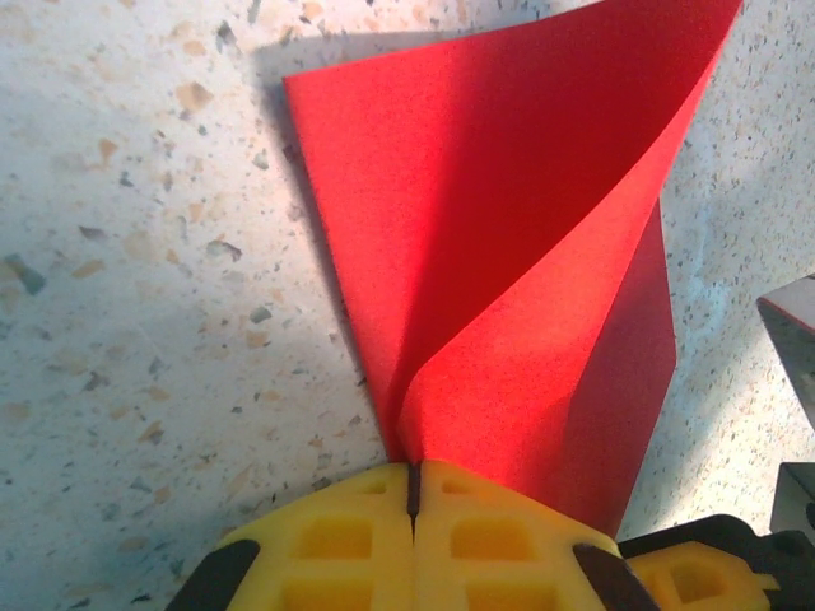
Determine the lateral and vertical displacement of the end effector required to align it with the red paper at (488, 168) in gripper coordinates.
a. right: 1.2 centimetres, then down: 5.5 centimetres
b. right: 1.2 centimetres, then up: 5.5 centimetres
b
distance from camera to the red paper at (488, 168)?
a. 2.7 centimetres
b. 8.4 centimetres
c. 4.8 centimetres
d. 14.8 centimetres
b
